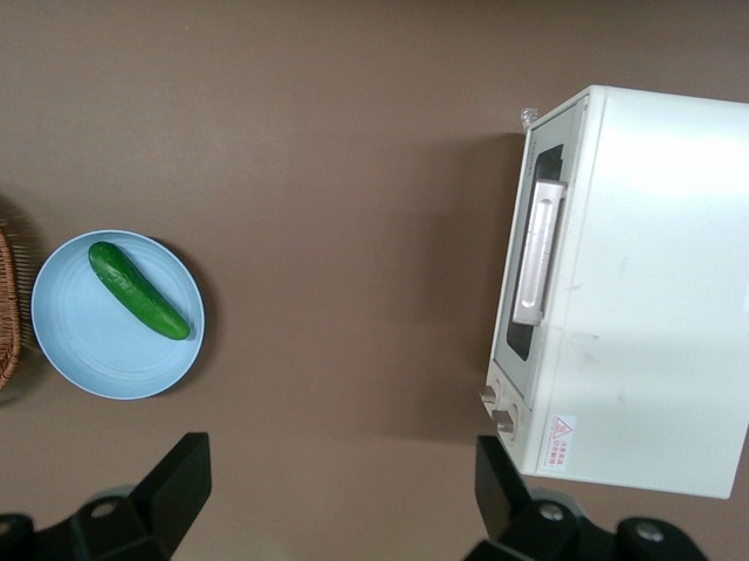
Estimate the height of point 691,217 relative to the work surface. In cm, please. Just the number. 21.6
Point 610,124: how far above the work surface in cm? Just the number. 21.3
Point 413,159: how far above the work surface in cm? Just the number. 0.0
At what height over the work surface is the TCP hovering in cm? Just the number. 45.4
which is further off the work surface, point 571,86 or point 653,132 point 653,132
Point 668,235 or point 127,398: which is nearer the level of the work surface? point 127,398
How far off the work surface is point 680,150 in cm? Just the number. 21.5
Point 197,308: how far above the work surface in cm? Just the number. 1.6
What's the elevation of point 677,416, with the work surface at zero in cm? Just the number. 21.3
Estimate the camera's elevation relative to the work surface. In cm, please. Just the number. 60.1
